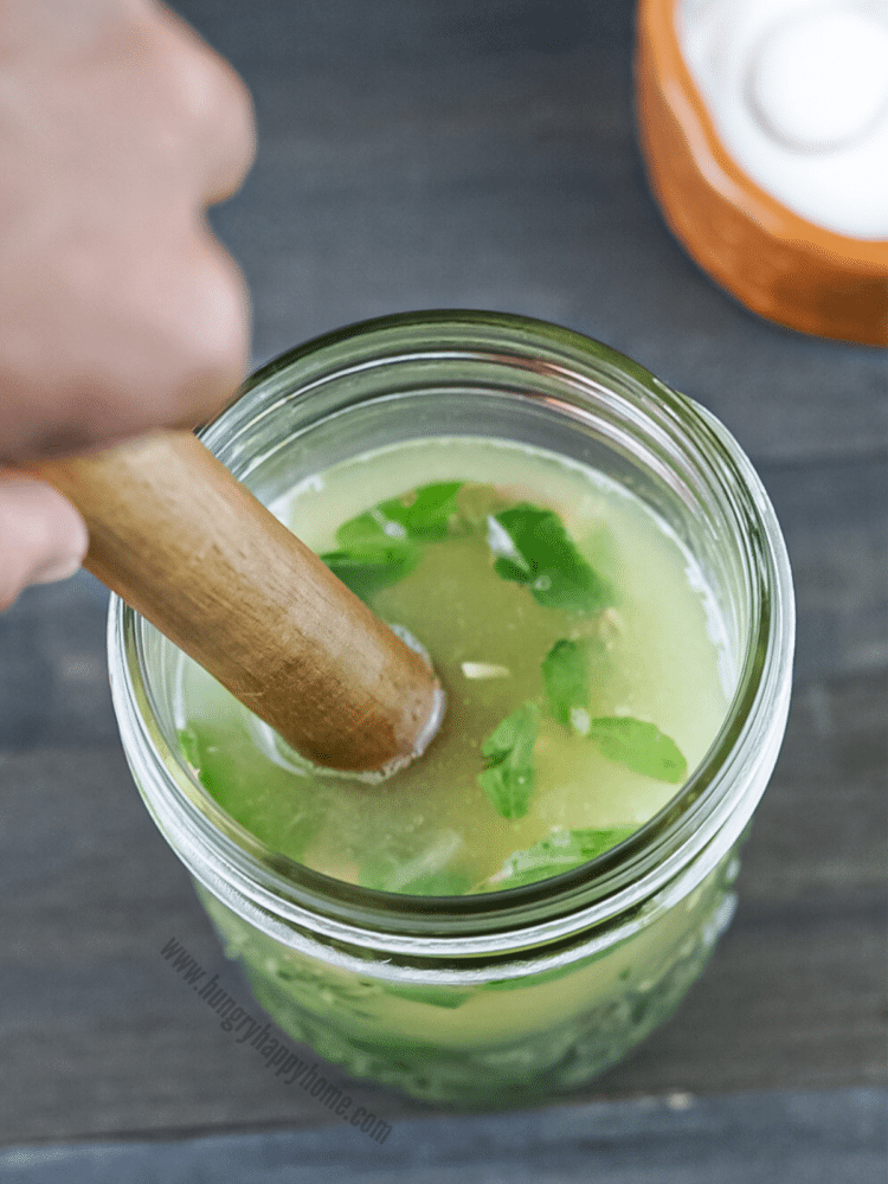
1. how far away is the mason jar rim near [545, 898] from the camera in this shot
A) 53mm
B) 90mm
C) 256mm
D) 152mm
C
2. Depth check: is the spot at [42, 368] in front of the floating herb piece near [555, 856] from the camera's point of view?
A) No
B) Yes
B
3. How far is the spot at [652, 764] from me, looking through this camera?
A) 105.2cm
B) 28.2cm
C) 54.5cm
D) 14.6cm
B
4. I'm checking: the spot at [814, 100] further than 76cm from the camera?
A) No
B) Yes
A
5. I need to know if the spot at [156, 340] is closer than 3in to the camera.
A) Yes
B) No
B
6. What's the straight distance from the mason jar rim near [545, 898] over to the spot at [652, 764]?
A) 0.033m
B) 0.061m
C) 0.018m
A
